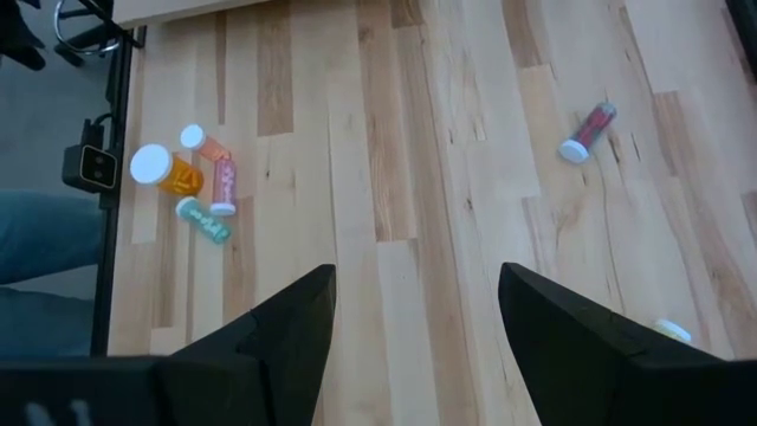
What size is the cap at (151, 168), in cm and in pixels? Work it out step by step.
Real size: about 4.4 cm
Edge pixels: (151, 144), (151, 184)
Size in pixels = 184 - 144 = 40 px
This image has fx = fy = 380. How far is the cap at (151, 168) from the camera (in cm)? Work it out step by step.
Depth = focal length * real size / size in pixels = 380 * 4.4 / 40 = 41.8 cm
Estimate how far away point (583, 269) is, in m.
0.37
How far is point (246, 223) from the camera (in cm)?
43.6
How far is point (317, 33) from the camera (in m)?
0.48
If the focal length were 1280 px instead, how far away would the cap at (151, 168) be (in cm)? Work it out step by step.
Depth = focal length * real size / size in pixels = 1280 * 4.4 / 40 = 140.8 cm
